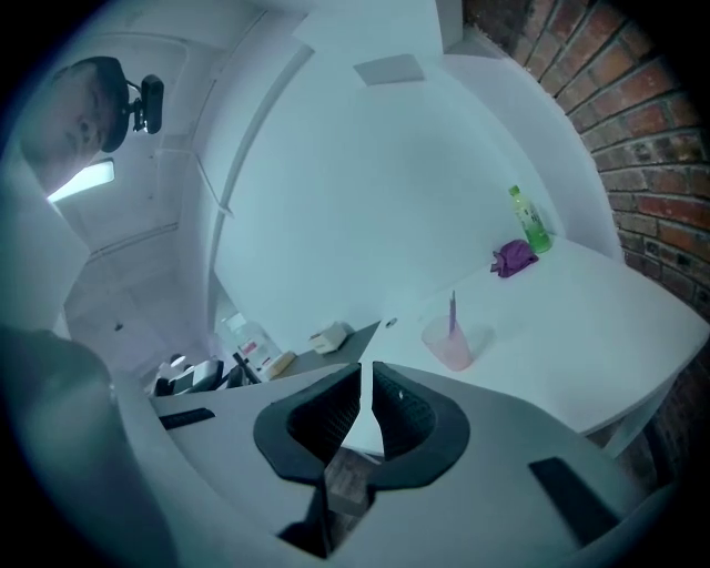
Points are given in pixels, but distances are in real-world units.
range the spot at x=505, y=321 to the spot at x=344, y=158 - 79 cm
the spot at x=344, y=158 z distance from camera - 61 cm
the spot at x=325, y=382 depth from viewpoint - 7 cm
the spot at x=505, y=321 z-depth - 29 cm
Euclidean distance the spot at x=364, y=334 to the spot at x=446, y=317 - 56 cm
